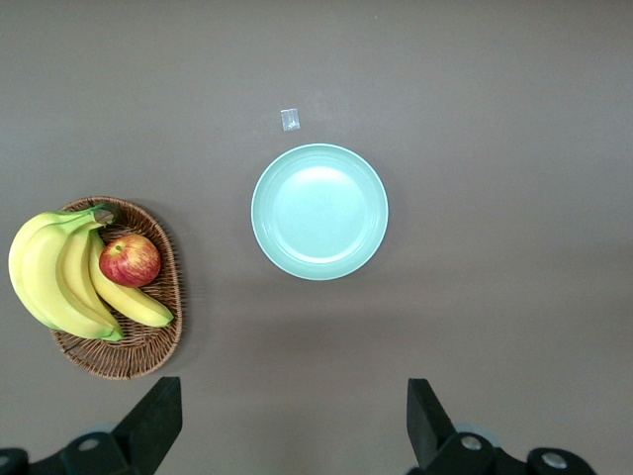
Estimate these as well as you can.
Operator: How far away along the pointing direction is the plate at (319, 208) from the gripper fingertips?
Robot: 0.42 metres ahead.
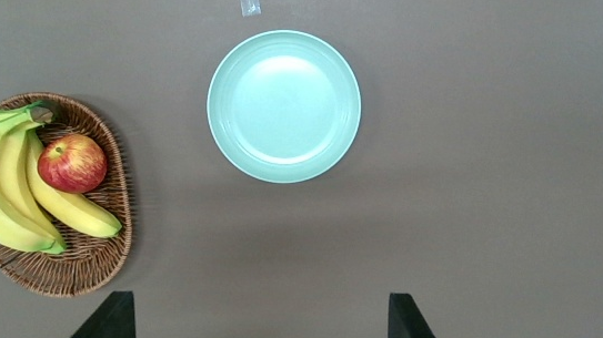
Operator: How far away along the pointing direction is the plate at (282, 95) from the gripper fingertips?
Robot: 0.42 metres ahead.
